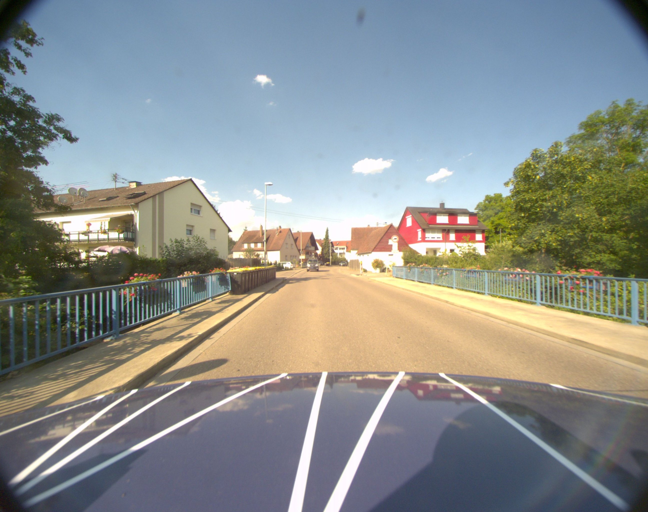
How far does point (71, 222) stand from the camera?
77.0 feet

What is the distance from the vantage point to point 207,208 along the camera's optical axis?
94.7 ft

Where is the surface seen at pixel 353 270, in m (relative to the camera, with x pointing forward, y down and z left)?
(36.55, 1.90, -4.51)

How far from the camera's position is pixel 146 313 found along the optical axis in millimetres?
5209

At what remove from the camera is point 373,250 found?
33.1 metres

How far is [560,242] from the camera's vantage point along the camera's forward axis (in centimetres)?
1210

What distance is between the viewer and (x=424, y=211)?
120 feet

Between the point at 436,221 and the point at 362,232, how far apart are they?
74.1 feet

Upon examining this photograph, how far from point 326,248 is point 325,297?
6874 centimetres

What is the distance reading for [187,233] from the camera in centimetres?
2650

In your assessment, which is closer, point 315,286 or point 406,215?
point 315,286

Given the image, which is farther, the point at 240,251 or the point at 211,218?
the point at 240,251

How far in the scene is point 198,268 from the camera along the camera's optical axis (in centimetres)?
1650

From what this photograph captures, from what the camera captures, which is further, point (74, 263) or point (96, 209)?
point (96, 209)

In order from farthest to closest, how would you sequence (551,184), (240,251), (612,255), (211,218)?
(240,251)
(211,218)
(612,255)
(551,184)

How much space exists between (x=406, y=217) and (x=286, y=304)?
34823 millimetres

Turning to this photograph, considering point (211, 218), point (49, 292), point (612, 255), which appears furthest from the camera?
point (211, 218)

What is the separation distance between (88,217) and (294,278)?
69.9ft

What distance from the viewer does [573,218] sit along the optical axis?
10.5 m

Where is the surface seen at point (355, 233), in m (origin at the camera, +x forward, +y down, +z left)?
(56.14, -6.23, -7.38)

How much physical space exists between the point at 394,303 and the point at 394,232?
26.8m

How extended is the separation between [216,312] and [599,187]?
19978 millimetres

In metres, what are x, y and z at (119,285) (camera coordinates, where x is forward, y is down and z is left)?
(12.62, 1.48, 11.43)
